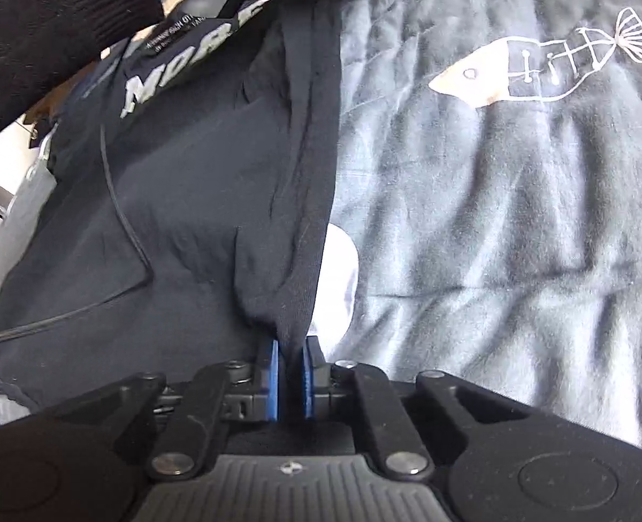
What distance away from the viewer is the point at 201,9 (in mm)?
252

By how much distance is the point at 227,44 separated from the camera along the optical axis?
36.7cm

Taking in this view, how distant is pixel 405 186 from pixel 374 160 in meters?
0.027

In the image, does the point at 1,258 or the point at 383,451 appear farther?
the point at 1,258

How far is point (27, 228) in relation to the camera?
1.774 ft

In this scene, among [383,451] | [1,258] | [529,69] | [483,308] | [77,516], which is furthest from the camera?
[1,258]

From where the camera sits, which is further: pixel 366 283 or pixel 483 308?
pixel 366 283

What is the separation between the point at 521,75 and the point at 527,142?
47 millimetres

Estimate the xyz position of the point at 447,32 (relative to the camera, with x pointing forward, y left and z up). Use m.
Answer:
(0.215, -0.083, 0.143)

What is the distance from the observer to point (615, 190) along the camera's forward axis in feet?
0.395

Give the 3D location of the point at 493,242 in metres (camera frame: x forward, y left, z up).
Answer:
(0.147, -0.068, 0.007)

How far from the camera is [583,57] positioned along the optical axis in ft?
0.496

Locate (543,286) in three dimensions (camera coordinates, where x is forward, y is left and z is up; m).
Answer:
(0.125, -0.079, -0.009)

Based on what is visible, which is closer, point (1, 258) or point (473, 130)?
point (473, 130)

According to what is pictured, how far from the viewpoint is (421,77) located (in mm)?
210

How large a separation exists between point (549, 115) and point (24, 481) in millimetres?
213

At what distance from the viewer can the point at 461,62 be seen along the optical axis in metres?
0.197

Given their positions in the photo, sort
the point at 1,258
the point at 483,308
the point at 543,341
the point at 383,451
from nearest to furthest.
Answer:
the point at 383,451, the point at 543,341, the point at 483,308, the point at 1,258

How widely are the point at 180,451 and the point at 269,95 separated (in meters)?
0.265

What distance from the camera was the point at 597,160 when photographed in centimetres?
13.0

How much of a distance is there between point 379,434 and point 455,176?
0.440 ft

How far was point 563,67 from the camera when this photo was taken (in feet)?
0.515

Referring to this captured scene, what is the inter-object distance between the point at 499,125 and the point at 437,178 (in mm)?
41
